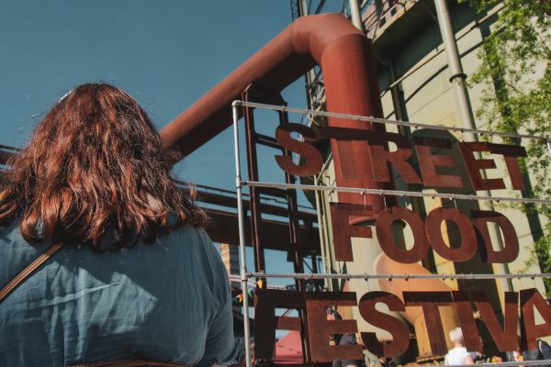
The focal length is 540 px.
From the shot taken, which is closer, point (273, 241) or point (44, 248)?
point (44, 248)

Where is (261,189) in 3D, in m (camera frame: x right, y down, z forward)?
(-0.26, 0.11, 9.99)

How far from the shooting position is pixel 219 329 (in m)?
1.41

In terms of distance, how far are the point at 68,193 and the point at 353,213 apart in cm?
273

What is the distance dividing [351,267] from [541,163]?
4127 millimetres

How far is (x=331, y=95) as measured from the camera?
27.0ft

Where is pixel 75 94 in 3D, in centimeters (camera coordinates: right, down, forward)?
(-54, -24, 146)

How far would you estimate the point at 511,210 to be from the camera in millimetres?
7906

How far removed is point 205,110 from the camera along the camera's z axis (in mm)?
11211

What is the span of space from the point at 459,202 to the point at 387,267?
203cm

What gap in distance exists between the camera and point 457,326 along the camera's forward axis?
23.9 feet

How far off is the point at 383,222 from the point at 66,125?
2.77 metres

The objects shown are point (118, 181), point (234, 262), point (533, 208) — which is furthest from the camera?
point (234, 262)

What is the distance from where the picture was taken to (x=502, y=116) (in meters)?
6.71

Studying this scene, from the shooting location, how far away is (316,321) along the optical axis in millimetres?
3369

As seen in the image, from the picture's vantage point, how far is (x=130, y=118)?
144 centimetres

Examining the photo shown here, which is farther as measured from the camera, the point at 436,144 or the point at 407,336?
the point at 436,144

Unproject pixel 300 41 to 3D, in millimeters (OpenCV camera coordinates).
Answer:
(446, -2503, 9500)

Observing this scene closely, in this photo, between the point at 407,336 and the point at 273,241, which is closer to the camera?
the point at 407,336

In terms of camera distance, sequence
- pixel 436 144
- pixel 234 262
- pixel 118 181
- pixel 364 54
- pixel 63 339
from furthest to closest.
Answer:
pixel 234 262 → pixel 364 54 → pixel 436 144 → pixel 118 181 → pixel 63 339

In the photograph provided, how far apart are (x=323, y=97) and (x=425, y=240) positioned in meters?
9.03

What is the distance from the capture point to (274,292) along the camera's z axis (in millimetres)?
3344

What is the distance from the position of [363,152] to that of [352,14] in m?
7.85
